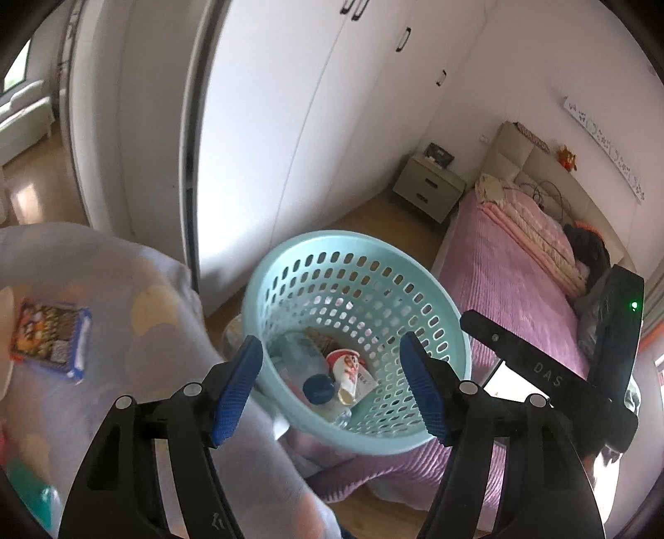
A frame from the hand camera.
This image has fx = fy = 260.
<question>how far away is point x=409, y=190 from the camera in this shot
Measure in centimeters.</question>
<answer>approximately 192.0 centimeters</answer>
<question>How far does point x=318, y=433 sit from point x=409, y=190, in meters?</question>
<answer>approximately 2.030 meters</answer>
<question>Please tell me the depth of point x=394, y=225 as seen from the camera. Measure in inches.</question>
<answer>approximately 71.0 inches</answer>
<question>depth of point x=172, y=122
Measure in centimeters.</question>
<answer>approximately 36.9 centimeters</answer>
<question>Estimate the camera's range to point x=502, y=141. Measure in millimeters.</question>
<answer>approximately 1428 millimeters</answer>
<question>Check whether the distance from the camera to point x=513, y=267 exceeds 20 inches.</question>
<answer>yes</answer>
